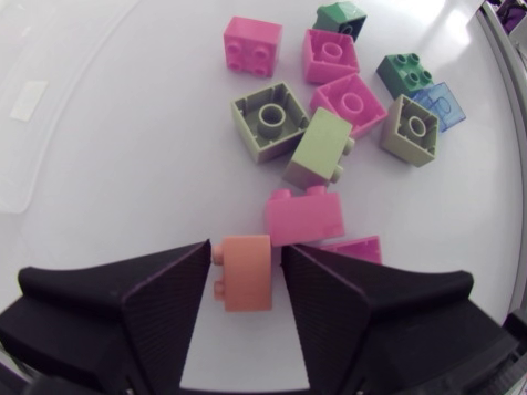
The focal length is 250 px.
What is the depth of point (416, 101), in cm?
13.5
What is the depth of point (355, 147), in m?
0.139
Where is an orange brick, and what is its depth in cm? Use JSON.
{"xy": [246, 278], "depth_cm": 9.7}
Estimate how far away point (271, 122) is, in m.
0.131
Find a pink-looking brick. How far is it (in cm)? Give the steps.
Location: (302, 214)
Edges: (265, 220), (341, 209)
Span in pixels = sqrt((341 - 265)^2 + (220 - 209)^2) = 77 px
Real span ≈ 3.2 cm
Distance from the camera = focal length * real span / span in pixels = 250 * 3.2 / 77 = 10.4 cm
